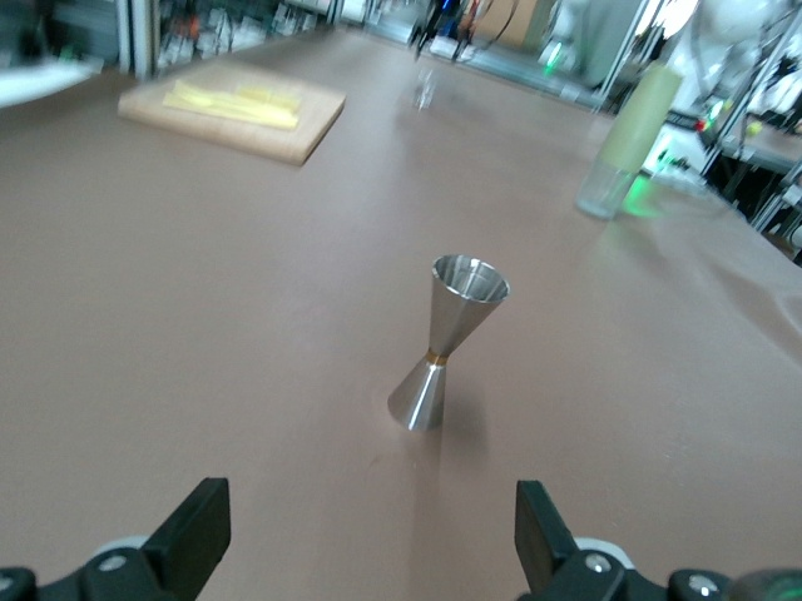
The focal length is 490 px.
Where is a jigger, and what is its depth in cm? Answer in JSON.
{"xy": [469, 288], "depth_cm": 30.0}
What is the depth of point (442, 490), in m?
0.299
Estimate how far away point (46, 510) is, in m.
0.229
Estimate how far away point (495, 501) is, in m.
0.302
